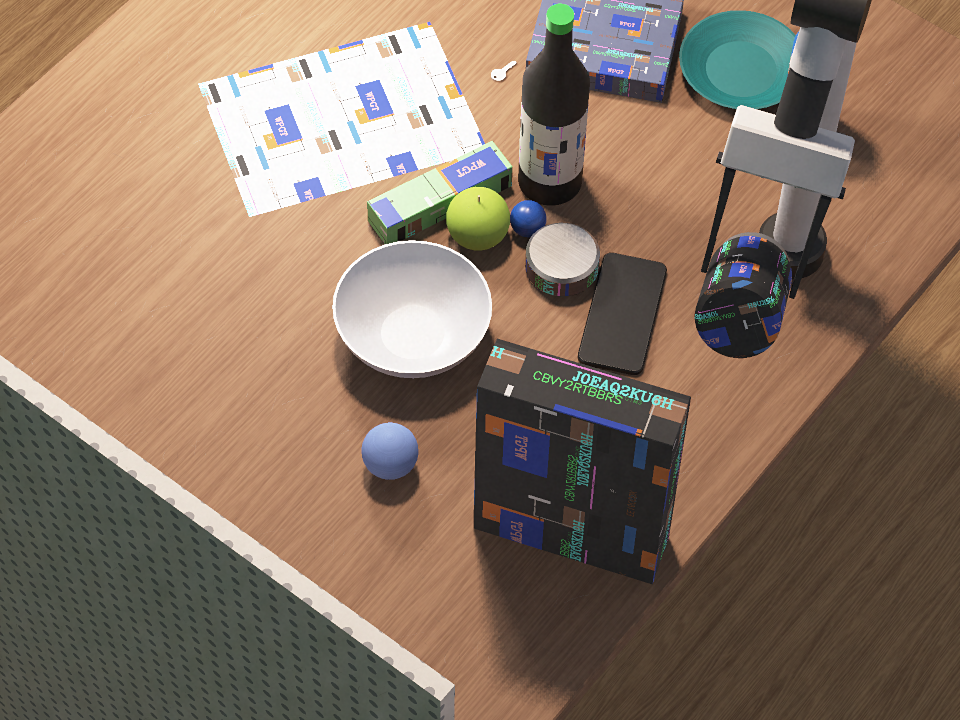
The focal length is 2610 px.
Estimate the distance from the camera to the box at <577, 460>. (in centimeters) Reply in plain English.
Looks like 264 centimeters.
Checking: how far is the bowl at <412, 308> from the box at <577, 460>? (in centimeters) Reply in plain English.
~42 centimeters
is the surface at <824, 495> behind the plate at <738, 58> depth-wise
Yes.
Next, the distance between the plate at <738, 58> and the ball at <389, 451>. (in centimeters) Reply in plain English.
I'd say 73 centimeters.
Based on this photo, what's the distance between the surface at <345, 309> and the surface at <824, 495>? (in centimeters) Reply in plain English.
That's roughly 105 centimeters.
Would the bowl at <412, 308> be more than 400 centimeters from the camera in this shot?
No.
